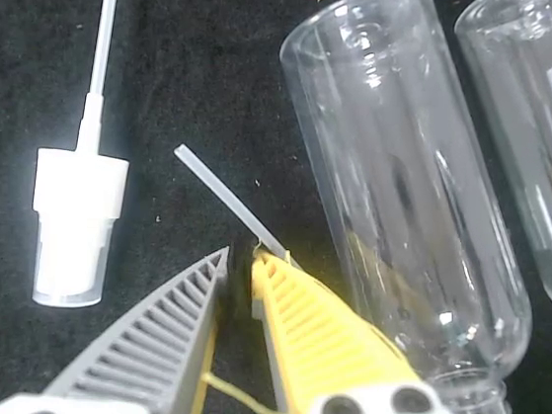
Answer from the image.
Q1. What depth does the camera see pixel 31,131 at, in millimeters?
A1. Pixel 31,131 sits about 148 mm away.

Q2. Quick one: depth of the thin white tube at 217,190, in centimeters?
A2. Roughly 14.4 cm.

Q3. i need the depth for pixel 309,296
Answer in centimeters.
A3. It's roughly 10.7 cm from the lens.

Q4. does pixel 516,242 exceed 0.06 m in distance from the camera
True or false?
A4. True.

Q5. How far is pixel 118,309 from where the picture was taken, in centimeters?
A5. Somewhere near 14.1 cm.

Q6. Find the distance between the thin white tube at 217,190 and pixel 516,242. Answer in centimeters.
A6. I'd say 9.4 cm.

